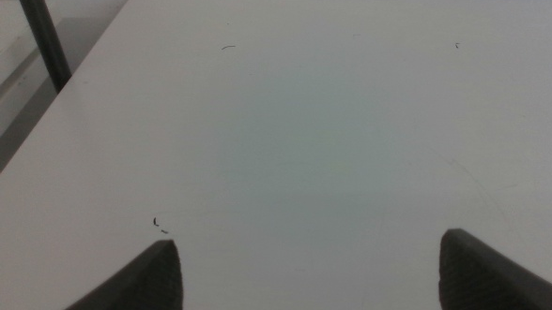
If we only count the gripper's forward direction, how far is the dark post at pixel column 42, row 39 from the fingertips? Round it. 28 centimeters.
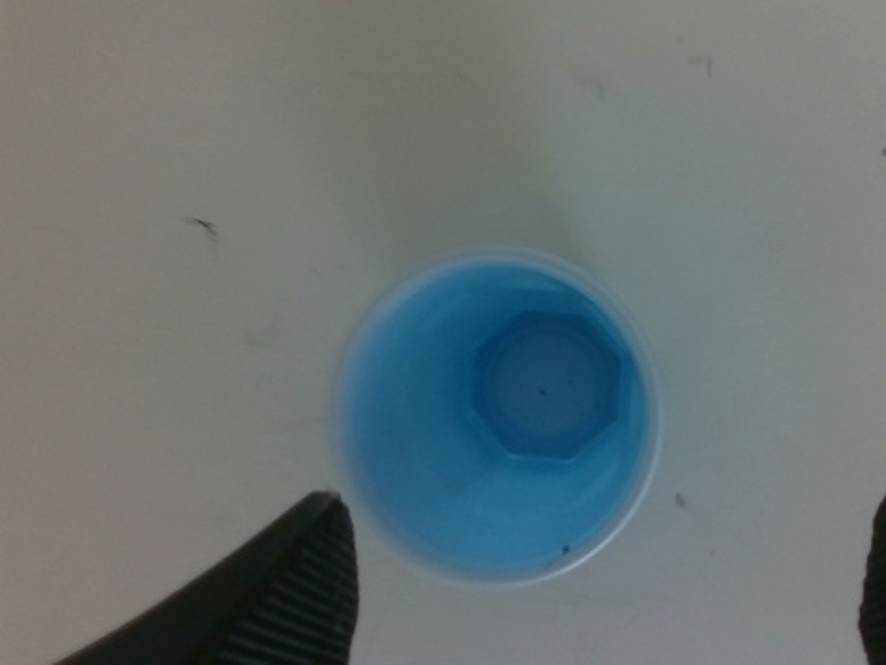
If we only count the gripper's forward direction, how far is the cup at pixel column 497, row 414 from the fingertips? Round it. 14 centimeters.
